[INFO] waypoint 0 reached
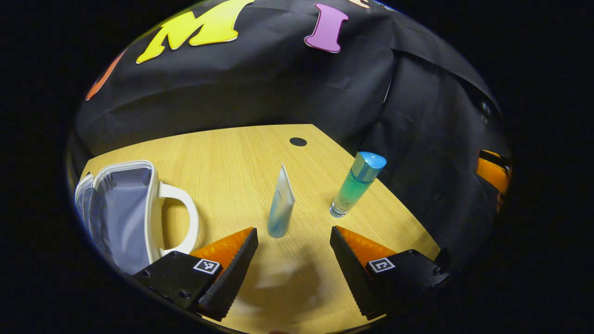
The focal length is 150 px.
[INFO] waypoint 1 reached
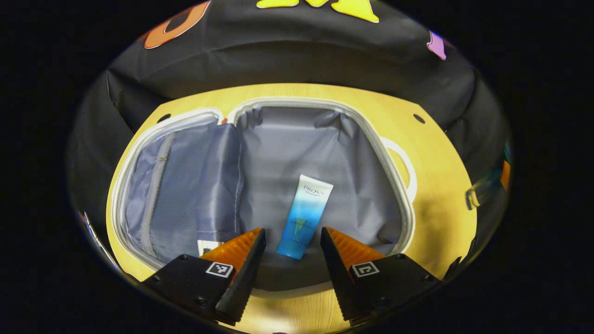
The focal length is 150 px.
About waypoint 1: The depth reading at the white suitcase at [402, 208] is 0.128 m.
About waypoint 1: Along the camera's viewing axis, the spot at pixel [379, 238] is 0.147 m out.
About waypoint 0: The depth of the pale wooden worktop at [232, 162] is 0.327 m.
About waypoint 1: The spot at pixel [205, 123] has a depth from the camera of 0.209 m.
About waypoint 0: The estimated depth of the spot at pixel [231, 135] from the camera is 0.428 m.
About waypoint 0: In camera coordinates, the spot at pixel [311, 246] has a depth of 0.206 m.
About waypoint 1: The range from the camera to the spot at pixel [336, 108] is 0.226 m.
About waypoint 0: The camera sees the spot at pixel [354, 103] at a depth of 0.562 m.
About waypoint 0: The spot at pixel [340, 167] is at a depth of 0.399 m.
